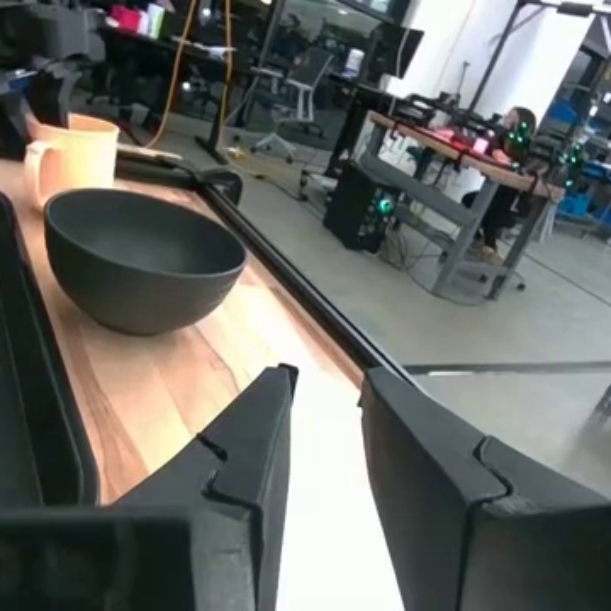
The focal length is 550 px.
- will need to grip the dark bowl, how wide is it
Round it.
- Approximately 12cm.
